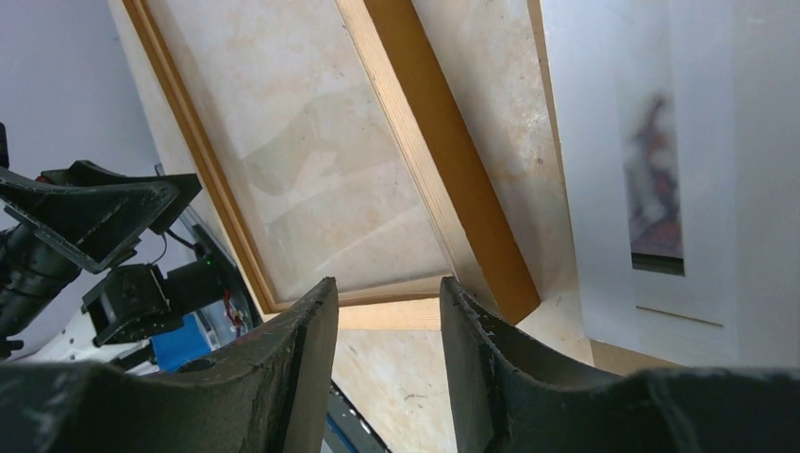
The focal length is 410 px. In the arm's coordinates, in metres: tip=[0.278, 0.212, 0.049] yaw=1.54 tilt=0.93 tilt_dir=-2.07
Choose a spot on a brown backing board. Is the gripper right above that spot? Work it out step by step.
Brown backing board: pixel (387, 33)
Going straight down, the gripper lands at: (453, 253)
Error right in the picture ≈ -0.022 m
Error up in the picture ≈ 0.081 m
Picture right, in the arm's axes = (cos(yaw), sin(yaw)) = (cos(1.54), sin(1.54)) = (0.031, 1.000)
Picture up, in the arm's axes = (-sin(yaw), cos(yaw)) = (-1.000, 0.031)
Move = error right · picture right + error up · picture up = -0.022 · (0.031, 1.000) + 0.081 · (-1.000, 0.031) = (-0.082, -0.019) m
Target = tip + move = (0.278, 0.212) + (-0.082, -0.019) = (0.196, 0.193) m
Length of the move = √((-0.082)² + (-0.019)²) = 0.084 m
Lined up (within 0.02 m)? 0.084 ≥ 0.02, so no
